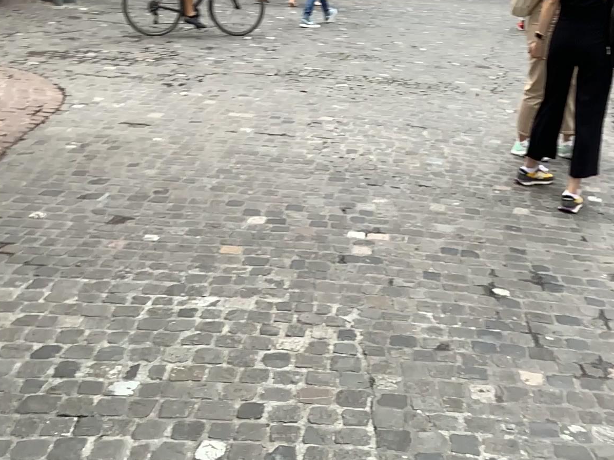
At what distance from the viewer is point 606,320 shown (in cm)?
322

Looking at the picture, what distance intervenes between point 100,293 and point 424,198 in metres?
1.88

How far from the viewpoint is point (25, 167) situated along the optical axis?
15.7ft

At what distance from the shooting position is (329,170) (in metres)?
4.85

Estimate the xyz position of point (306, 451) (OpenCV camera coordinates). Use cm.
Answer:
(0, 61, 238)

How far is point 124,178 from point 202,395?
2242 mm

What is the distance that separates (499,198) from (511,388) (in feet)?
6.42

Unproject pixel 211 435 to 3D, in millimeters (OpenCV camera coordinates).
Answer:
(-268, 578, 2437)

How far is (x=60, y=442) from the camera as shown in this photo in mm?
2404

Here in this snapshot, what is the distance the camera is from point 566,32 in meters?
4.24

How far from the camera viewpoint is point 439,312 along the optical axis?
10.6 feet

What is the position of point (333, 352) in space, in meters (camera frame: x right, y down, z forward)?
(0.09, 0.42, 2.90)

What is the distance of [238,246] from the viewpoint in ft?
12.4

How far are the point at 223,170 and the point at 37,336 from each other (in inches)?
79.5

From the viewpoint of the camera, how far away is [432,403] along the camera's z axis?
2.62 metres

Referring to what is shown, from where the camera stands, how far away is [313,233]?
3.94m
